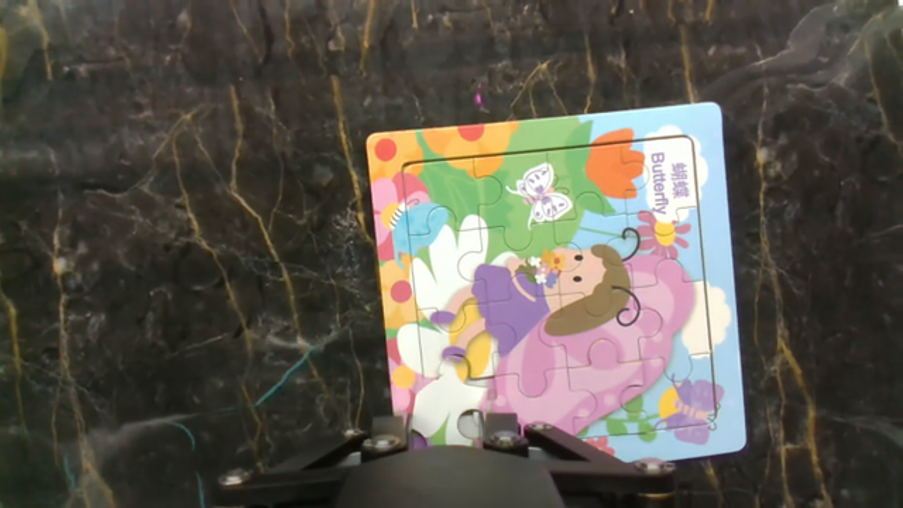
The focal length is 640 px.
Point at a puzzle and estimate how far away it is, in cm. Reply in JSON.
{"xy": [556, 263], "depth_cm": 26.6}
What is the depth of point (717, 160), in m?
0.269
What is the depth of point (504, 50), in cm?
26.4
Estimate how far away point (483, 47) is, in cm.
26.3
